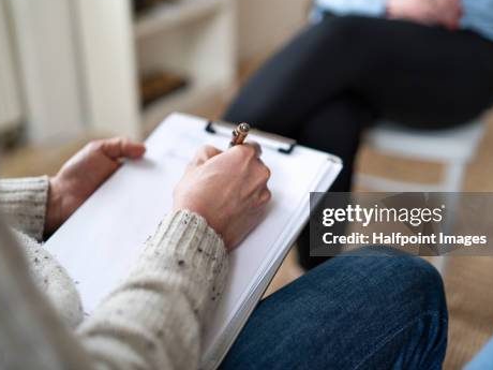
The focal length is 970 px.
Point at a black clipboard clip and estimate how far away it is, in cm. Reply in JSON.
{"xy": [258, 135], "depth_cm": 140.4}
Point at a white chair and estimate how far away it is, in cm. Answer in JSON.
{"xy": [428, 151], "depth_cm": 174.4}
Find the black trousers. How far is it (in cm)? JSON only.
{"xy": [371, 86], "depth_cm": 175.7}
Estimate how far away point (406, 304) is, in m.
1.201
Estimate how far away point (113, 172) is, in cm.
135.6
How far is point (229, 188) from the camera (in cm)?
120.3
